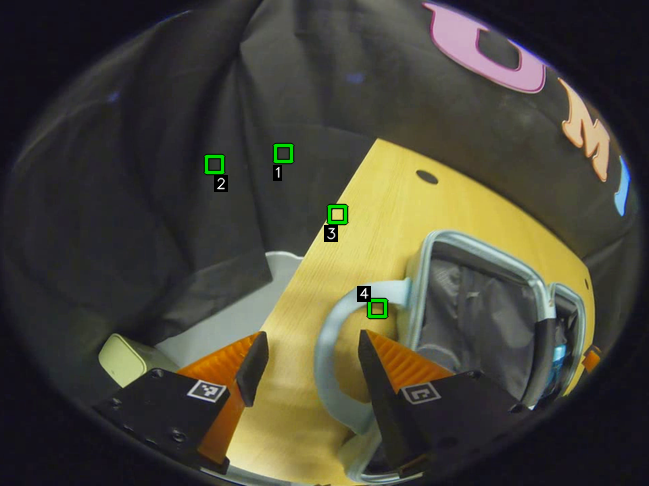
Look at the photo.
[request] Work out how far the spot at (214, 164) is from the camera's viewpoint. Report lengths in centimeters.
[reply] 44.6 cm
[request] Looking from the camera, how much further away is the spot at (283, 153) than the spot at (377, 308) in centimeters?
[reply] 35.5 cm
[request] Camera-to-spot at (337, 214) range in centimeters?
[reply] 28.4 cm
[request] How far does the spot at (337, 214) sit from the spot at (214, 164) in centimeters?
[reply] 37.1 cm
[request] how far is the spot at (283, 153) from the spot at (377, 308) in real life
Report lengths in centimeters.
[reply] 52.9 cm
